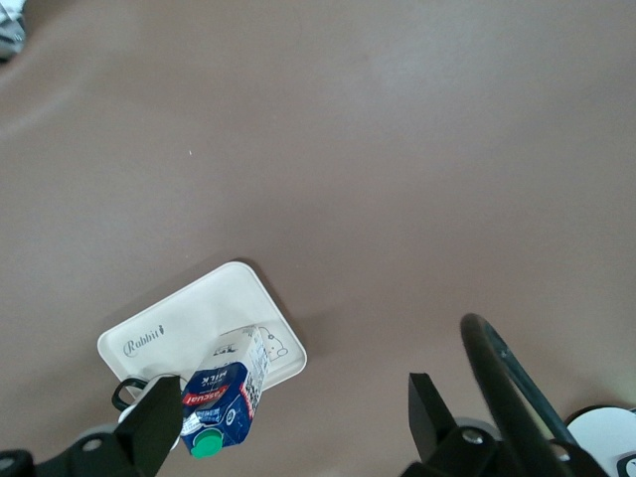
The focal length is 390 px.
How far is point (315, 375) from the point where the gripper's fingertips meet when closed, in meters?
0.520

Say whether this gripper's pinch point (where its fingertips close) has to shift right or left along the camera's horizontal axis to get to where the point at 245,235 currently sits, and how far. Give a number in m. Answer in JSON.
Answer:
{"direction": "left", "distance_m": 0.104}

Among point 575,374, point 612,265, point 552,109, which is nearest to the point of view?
point 552,109

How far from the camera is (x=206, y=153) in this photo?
564 millimetres

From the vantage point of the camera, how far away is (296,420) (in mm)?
681

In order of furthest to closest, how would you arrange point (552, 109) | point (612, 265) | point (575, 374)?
point (575, 374)
point (612, 265)
point (552, 109)

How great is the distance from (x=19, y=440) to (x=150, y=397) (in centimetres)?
82.9

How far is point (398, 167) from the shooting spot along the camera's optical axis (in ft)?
1.839

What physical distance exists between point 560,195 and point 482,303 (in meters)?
0.199

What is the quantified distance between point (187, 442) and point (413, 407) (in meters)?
0.371

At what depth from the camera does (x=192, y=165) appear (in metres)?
0.569

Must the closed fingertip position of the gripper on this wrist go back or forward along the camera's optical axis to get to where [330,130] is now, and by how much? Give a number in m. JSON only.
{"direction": "forward", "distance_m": 0.387}

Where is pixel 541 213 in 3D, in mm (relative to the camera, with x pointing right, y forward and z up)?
(330, 570, 40)

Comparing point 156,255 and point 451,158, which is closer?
point 451,158

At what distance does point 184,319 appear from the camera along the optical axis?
62.8 cm

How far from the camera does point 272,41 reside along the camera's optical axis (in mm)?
522

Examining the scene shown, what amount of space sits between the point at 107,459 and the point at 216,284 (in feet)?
1.726

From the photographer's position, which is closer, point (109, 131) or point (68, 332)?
point (109, 131)

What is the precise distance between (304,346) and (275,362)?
0.056 m

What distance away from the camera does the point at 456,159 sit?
554 millimetres

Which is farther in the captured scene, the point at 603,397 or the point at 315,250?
the point at 603,397

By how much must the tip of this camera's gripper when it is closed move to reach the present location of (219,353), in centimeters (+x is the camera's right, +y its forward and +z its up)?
(-13.8, 39.9, -10.6)

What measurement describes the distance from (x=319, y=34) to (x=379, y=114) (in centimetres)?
13.4

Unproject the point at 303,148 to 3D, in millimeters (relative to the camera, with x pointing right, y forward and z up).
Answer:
(-24, 558, 133)

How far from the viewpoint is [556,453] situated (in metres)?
0.092

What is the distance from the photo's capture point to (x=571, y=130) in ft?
1.768

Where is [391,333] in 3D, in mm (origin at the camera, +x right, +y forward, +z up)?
(116, 630, -153)
